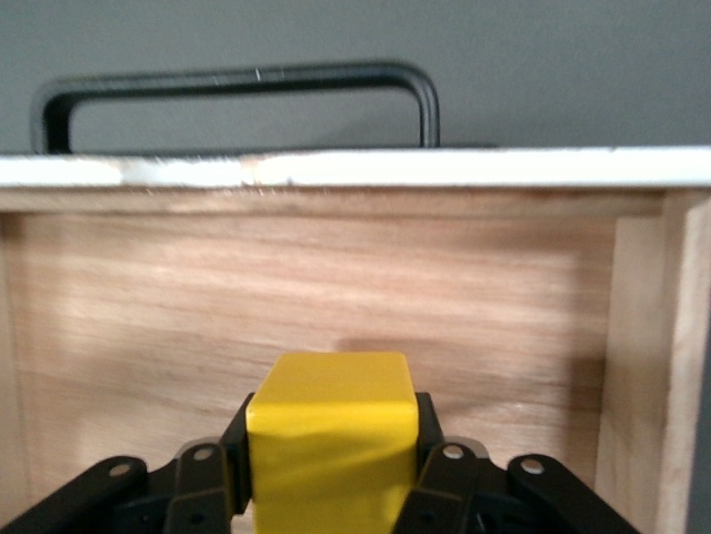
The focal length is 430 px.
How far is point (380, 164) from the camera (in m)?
0.116
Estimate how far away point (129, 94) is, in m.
0.165
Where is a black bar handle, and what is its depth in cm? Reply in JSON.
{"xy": [58, 99], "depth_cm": 16.8}
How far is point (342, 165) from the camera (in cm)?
11.8
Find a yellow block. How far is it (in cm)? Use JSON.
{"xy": [331, 417], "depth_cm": 12.1}
